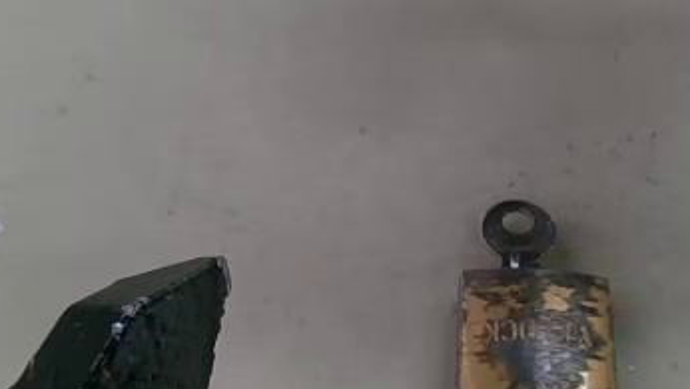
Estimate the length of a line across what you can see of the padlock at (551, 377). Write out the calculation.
Real span ≈ 2.2 cm
Edge pixels: (459, 377), (615, 377)
Span in the image = 615 - 459 = 156 px
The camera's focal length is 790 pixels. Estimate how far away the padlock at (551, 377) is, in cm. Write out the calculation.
Depth = focal length × real span / span in the image = 790 × 2.2 / 156 = 11.1 cm
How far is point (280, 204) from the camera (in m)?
0.135
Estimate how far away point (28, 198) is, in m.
0.132
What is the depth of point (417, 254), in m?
0.131
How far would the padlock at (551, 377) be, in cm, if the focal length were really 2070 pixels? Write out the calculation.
Depth = focal length × real span / span in the image = 2070 × 2.2 / 156 = 29.2 cm
